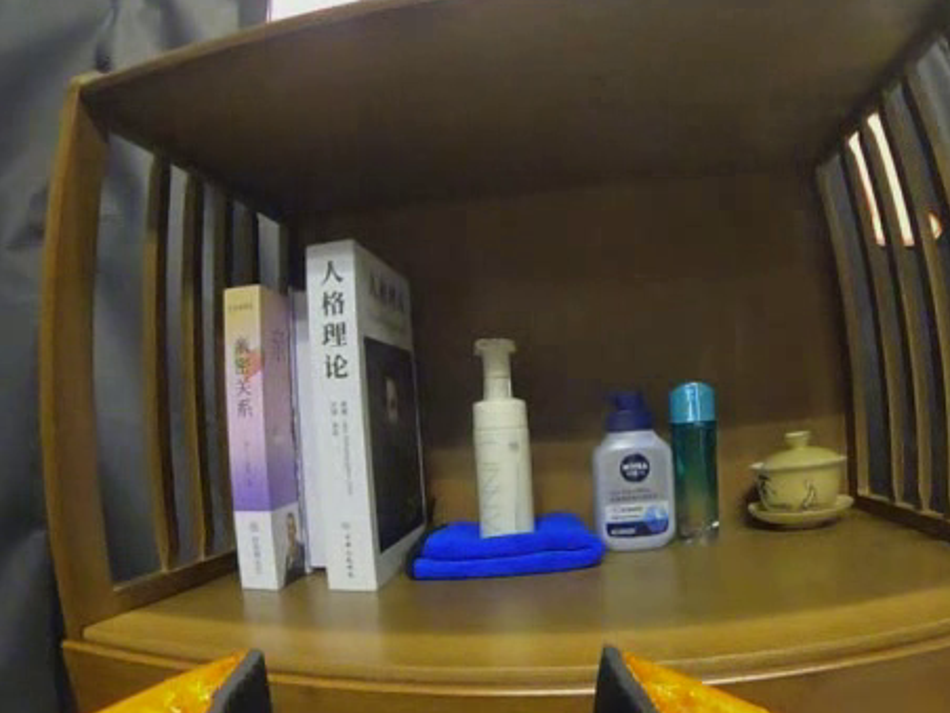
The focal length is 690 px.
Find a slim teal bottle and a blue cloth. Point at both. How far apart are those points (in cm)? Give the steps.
Slim teal bottle: pixel (690, 400), depth ≈ 45.3 cm
Blue cloth: pixel (560, 547), depth ≈ 41.2 cm
Offset across the image ≈ 14.2 cm
Depth offset = 45.3 - 41.2 = 4.1 cm
Straight-line distance = sqrt(offset across the image^2 + depth offset^2) = sqrt(14.2^2 + 4.1^2) = 14.8 cm
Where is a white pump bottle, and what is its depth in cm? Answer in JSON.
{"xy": [503, 411], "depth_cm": 44.0}
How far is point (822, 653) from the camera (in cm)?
21.8
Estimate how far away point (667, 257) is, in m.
0.520
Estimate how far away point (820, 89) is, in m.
0.393
